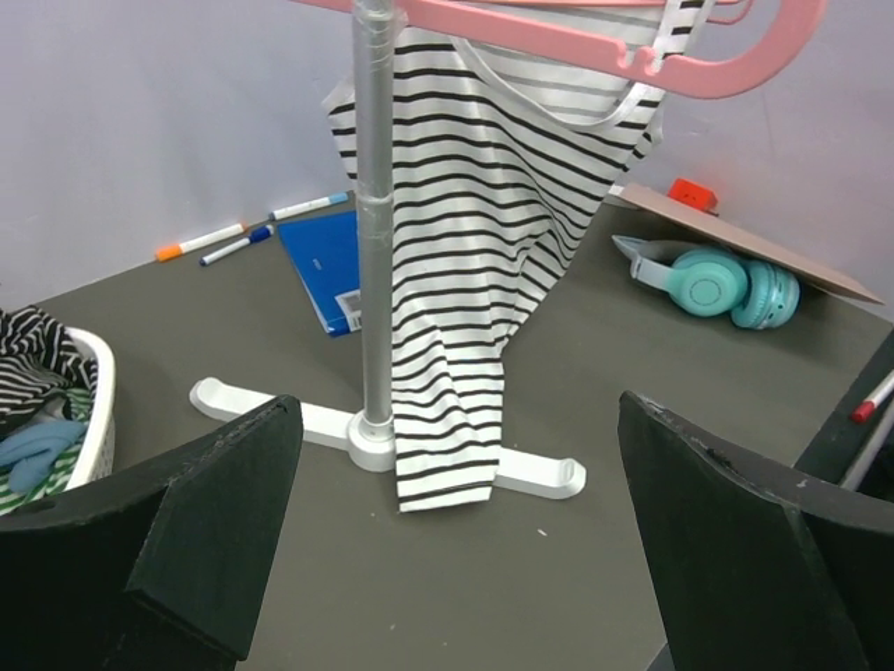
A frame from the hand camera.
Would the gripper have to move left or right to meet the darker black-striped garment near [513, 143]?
right
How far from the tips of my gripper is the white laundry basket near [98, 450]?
363 millimeters
